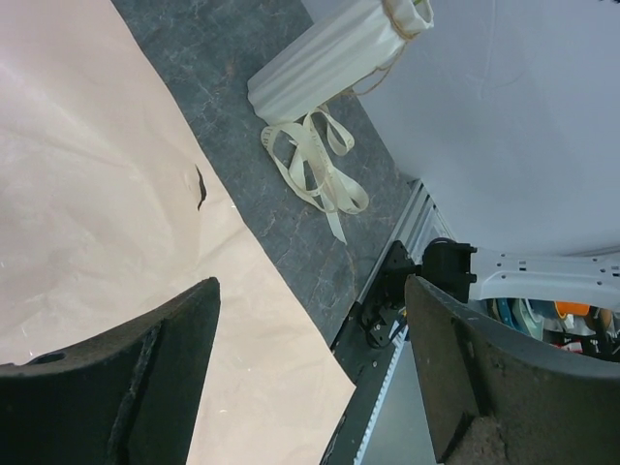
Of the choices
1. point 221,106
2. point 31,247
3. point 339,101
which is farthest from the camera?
point 339,101

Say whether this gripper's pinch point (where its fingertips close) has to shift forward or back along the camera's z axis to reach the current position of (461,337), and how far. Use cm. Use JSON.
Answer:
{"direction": "back", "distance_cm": 5.8}

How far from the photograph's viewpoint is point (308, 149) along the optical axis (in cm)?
56.0

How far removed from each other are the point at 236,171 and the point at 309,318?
0.672ft

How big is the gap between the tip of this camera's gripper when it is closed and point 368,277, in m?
0.475

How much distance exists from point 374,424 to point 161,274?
369mm

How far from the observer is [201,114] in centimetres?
45.0

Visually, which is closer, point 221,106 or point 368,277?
point 221,106

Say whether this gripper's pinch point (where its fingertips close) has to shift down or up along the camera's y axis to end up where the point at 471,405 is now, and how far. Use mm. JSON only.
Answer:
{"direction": "down", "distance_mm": 20}

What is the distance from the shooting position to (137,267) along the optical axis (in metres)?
0.351

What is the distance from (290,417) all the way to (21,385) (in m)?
0.428

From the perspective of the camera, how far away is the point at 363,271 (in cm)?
60.8

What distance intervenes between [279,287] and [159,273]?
0.475ft

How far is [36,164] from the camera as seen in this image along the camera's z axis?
277 millimetres

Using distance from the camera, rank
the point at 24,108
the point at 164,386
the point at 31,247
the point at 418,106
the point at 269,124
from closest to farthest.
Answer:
the point at 164,386 < the point at 24,108 < the point at 31,247 < the point at 269,124 < the point at 418,106

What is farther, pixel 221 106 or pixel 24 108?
pixel 221 106

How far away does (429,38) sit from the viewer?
0.661 m

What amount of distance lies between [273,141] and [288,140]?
0.055 m

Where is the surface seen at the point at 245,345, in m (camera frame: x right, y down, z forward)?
(-0.076, 0.122, 0.415)

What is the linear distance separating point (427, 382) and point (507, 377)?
5.2cm

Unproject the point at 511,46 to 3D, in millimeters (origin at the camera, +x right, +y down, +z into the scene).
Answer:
(324, -308, 618)

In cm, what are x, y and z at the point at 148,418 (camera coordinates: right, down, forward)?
(-3.8, 4.2, 8.5)

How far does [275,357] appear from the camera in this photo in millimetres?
438

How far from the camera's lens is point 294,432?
0.432m

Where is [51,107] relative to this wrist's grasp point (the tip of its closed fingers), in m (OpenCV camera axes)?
(-0.192, -0.112, 0.126)

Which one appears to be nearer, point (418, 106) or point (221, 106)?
point (221, 106)

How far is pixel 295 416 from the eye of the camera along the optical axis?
1.435 feet
